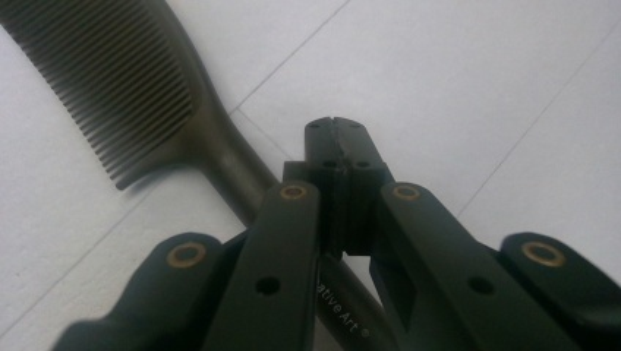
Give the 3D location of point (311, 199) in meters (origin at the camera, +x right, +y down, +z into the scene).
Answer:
(0.001, 0.006, 0.078)

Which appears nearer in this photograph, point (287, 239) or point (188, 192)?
point (287, 239)

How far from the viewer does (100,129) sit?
0.114 metres

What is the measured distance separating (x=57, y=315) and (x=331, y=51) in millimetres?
138

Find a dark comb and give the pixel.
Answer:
[147, 94]

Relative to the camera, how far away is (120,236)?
0.113 meters

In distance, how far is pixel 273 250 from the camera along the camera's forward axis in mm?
62

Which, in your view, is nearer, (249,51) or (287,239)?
(287,239)

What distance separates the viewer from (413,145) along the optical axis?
0.414ft

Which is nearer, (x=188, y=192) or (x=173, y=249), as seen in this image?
(x=173, y=249)

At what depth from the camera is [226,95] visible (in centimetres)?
12.2

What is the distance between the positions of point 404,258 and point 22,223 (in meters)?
0.128

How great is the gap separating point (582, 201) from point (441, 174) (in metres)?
0.062

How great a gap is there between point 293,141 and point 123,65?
0.224 ft

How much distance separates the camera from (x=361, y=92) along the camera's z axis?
0.415 feet

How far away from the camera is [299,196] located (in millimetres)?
79

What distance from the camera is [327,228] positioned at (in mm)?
92

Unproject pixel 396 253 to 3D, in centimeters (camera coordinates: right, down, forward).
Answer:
(2.0, 1.8, 7.1)
